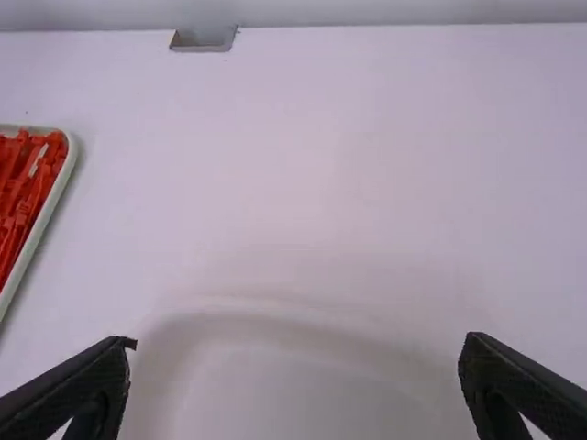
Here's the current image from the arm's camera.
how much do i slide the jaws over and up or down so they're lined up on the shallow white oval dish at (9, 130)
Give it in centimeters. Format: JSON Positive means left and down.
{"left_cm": 26.3, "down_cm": -0.8}
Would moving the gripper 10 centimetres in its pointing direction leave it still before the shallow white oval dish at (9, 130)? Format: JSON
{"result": true}
